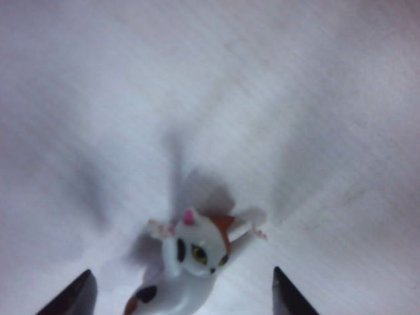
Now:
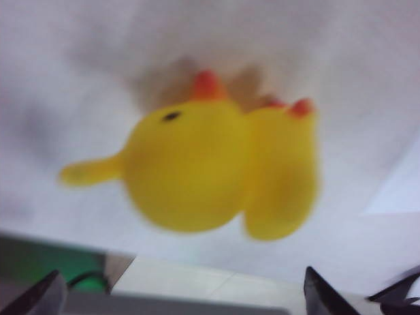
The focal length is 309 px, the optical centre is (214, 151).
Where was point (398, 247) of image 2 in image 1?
out of view
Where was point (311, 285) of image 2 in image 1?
on the gripper
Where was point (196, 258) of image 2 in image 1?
out of view
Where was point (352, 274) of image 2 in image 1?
out of view
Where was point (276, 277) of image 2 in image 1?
out of view
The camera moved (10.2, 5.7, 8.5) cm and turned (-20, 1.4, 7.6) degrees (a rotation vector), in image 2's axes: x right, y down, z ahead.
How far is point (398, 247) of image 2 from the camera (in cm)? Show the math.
Match in image 1: out of view, so can't triangulate
Depth ≈ 18.6 cm
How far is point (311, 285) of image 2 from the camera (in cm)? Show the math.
Match in image 1: it moves with the camera, so can't triangulate
Depth ≈ 8.8 cm
